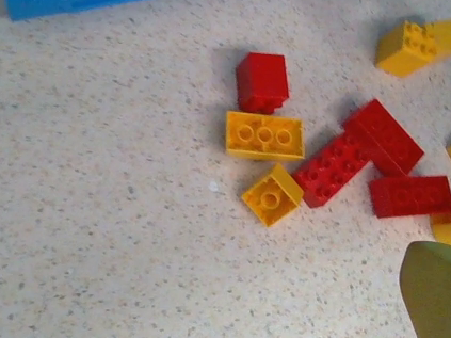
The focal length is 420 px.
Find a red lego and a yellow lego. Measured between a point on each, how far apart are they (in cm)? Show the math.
Red lego: pixel (395, 154), depth ≈ 34.7 cm
Yellow lego: pixel (255, 135), depth ≈ 32.4 cm
Difference across the image ≈ 12.3 cm
Depth difference = 34.7 − 32.4 = 2.3 cm
Total distance = √(difference across the image² + depth difference²) = √(12.3² + 2.3²) = 12.5 cm
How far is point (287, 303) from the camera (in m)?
0.31
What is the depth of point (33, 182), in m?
0.29
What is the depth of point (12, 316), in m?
0.26
